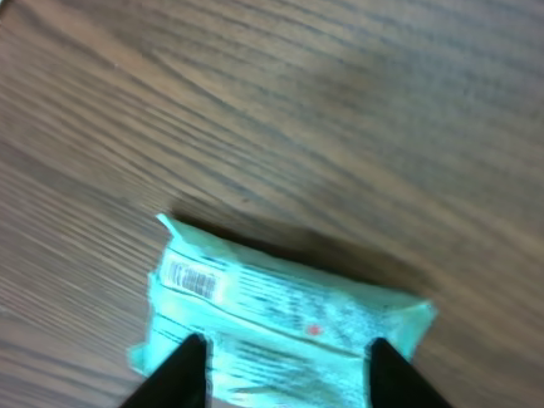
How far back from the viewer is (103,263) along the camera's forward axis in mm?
215

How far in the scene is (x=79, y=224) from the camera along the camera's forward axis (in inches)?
8.38

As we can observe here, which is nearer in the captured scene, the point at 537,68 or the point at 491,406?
the point at 537,68

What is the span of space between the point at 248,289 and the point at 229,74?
0.311 feet

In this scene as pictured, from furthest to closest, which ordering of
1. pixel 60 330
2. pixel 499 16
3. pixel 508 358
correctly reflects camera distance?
1. pixel 60 330
2. pixel 508 358
3. pixel 499 16

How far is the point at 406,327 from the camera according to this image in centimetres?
17.0

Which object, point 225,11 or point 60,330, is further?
point 60,330

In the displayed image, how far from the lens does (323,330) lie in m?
0.174

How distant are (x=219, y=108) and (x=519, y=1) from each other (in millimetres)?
131

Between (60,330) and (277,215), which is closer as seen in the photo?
(277,215)

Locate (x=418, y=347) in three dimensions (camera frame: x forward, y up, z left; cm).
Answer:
(19.3, -7.0, -7.2)

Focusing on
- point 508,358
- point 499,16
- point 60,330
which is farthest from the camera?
point 60,330

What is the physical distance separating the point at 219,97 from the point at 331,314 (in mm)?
108

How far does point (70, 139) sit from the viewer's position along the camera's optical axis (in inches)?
8.01

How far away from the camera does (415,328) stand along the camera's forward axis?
173mm

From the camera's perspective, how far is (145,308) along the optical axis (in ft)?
0.711

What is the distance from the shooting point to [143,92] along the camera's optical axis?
191mm

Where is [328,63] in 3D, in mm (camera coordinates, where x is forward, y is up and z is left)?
(173, 60, -24)

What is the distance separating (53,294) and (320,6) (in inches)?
7.81

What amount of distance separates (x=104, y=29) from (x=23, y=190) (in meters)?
0.092

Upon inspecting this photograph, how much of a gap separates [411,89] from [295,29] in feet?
0.182

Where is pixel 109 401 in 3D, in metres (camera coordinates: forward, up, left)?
(0.234, -0.111, 0.091)

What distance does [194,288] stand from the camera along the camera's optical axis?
0.585ft
